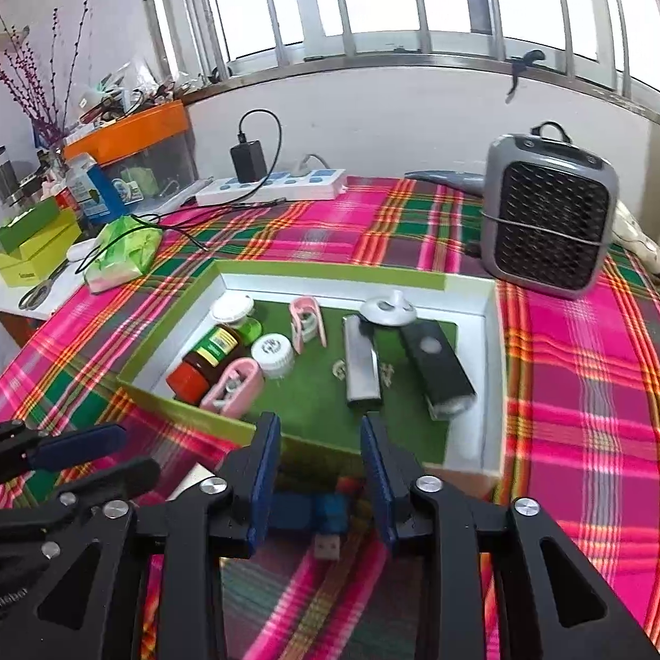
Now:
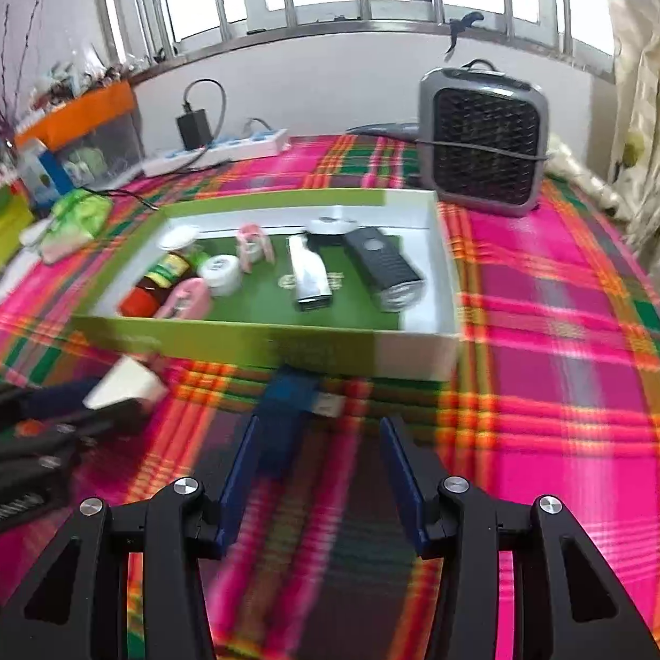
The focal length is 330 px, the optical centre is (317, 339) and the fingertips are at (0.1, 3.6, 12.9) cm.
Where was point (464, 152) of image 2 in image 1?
[529, 233]
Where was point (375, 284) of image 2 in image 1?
[427, 392]
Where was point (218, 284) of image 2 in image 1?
[270, 368]
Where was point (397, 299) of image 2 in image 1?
[448, 409]
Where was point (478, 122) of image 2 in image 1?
[547, 202]
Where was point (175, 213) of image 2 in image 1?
[227, 269]
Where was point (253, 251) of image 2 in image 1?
[307, 331]
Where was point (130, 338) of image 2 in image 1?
[178, 415]
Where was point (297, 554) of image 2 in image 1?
[321, 637]
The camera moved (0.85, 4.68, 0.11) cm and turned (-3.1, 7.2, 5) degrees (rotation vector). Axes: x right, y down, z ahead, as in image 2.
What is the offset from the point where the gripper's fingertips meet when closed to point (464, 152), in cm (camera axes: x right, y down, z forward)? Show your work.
Same point in image 1: (529, 233)
Lens distortion: too large to triangulate
Estimated depth ≈ 22.2 cm
Right of the camera ≈ 12.2 cm
Down from the camera ≈ -15.6 cm
Offset = (right, down, depth) − fingertips = (12.2, -15.6, 22.2) − (0.1, 3.6, 12.9) = (12.1, -19.2, 9.3) cm
Would closing now pinch that exact spot? no
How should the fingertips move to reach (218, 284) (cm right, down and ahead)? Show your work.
Same point in image 1: (270, 368)
Lens distortion: small
Without the rotation = (270, 368) rotated by (3.1, -7.2, -5) degrees = (229, 356)
Parallax in y = 356 − 284 = 72 px
Pixels from centre = 356 − 339 = 17 px
Depth = (focal length × move down − pixels from centre × move ahead) ÷ parallax = (330 × 4.68 − 17 × 0.11) ÷ 72 = (1544.4 − 1.87) ÷ 72 = 1542.53 ÷ 72 = 21.4 cm
Right of the camera ≈ -6.7 cm
Down from the camera ≈ -3.7 cm
Offset = (right, down, depth) − fingertips = (-6.7, -3.7, 21.4) − (0.1, 3.6, 12.9) = (-6.8, -7.3, 8.5) cm
Would closing now pinch that exact spot? no
